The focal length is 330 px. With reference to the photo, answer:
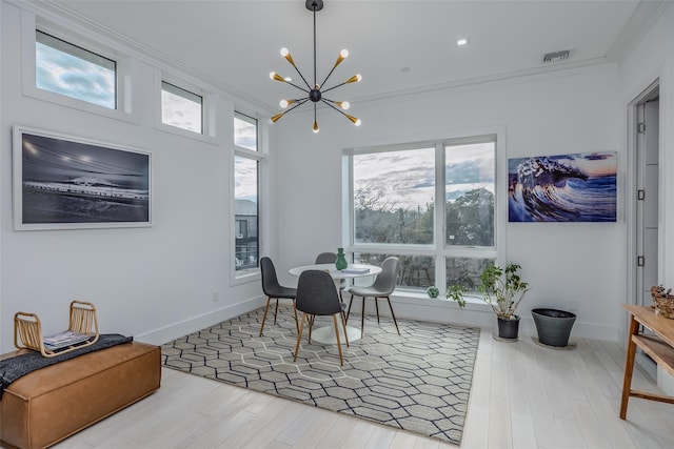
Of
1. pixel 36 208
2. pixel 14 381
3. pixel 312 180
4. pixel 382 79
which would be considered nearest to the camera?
pixel 14 381

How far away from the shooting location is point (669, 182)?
242 cm

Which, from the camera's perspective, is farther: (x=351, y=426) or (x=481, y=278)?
(x=481, y=278)

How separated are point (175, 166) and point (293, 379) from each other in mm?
2591

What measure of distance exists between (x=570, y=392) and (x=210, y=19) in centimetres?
413

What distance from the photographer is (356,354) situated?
3.19 meters

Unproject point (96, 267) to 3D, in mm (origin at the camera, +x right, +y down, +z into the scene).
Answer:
(-2159, 387, 2965)

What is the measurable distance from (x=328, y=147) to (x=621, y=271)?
3.77m

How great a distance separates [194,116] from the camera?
408 cm

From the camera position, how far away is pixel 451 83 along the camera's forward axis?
4.07 metres

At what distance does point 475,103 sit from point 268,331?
3.71m

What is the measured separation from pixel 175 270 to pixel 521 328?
4016mm

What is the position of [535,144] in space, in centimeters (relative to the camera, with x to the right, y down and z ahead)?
(227, -91, 377)

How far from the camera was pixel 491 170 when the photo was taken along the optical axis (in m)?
4.16

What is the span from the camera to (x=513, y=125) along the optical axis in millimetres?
3875

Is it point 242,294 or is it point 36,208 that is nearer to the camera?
point 36,208

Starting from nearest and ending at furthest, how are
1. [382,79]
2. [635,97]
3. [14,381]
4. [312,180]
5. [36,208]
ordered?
[14,381], [36,208], [635,97], [382,79], [312,180]

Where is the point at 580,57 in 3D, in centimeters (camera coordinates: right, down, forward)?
(254, -174, 344)

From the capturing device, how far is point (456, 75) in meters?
3.87

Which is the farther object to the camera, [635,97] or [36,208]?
[635,97]

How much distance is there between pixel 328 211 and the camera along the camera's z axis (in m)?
4.90

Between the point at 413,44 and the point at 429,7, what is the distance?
22.0 inches

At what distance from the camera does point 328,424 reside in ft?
6.97
